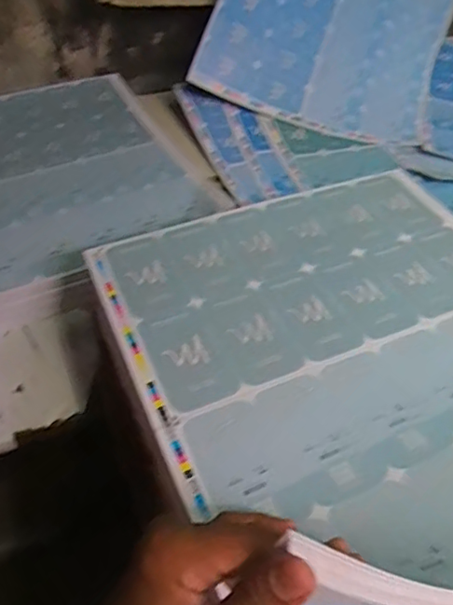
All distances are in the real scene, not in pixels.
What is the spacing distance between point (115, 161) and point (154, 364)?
385 millimetres

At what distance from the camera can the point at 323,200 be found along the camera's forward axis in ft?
1.857

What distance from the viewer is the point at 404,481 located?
0.351 meters

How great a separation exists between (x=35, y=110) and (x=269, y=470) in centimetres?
64.7

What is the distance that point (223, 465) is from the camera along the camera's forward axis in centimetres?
36.7

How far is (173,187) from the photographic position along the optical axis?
674 mm

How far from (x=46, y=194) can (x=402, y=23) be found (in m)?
0.637

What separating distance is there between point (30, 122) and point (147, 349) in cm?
49.1

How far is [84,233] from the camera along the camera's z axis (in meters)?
0.610

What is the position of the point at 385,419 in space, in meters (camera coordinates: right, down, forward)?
(0.110, 0.080, 0.389)

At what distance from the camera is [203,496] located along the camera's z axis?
35.2 cm

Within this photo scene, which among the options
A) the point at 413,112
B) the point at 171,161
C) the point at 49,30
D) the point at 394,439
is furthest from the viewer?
the point at 413,112

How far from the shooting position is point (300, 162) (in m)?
0.830

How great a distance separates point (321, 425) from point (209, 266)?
177 millimetres

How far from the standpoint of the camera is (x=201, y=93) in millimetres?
878

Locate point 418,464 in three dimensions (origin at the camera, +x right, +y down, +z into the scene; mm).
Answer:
(123, 103, 361)

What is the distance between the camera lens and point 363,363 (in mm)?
426

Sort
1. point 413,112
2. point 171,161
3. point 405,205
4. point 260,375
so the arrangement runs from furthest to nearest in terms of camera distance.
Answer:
1. point 413,112
2. point 171,161
3. point 405,205
4. point 260,375

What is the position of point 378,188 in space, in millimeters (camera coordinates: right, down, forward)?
(164, -122, 580)

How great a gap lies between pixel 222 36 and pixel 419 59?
0.352 m

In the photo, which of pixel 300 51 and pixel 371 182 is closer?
pixel 371 182

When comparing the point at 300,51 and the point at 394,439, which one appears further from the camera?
the point at 300,51

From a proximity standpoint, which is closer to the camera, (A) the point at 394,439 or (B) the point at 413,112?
(A) the point at 394,439
